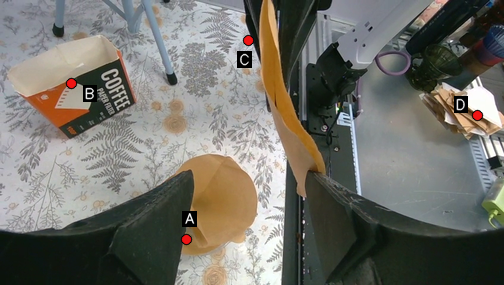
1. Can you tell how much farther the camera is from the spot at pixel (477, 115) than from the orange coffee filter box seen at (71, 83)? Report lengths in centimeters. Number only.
25.4
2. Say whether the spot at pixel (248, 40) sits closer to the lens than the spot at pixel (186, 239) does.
No
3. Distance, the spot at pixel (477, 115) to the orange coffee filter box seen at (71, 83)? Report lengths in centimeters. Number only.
85.5
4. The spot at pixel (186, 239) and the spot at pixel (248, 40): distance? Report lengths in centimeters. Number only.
50.5
